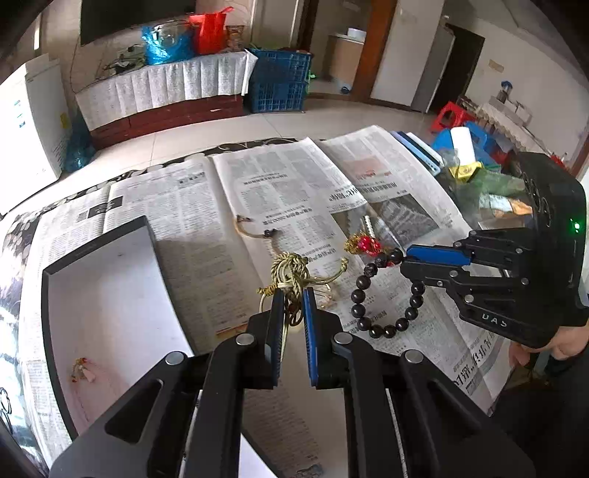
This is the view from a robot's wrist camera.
Tell me if point (247, 80) is farther away than point (113, 174). Reply YES or NO. Answer: YES.
If you stretched a string from point (330, 127) straight to point (174, 383), how long would it be? Give it in cm. Round it. Just the number. Answer: 176
Guess how far point (330, 127) is from the lens. Give it in cm. Round it. Just the number. Answer: 153
distance camera point (174, 383)
Give it in cm. Round it. Just the number. Answer: 5
Is the gap between the camera and point (472, 207) smaller than 80 cm? Reply YES or NO. Answer: YES.
Which of these two is further from the camera: point (450, 118), point (405, 199)? Answer: point (450, 118)
